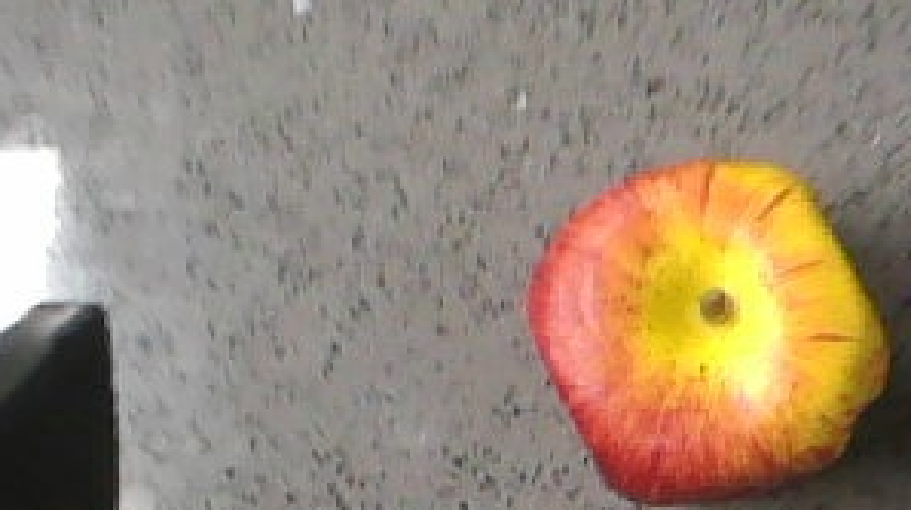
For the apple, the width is 57mm.
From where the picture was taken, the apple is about 273mm away.
